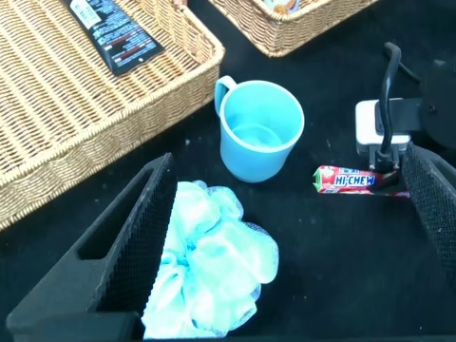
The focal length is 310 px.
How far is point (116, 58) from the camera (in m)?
0.369
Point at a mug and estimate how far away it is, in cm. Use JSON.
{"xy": [258, 109], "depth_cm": 33.0}
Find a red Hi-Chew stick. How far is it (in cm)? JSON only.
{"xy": [337, 180], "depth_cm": 34.4}
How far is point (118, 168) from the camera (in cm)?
33.7
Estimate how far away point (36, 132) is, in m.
0.328
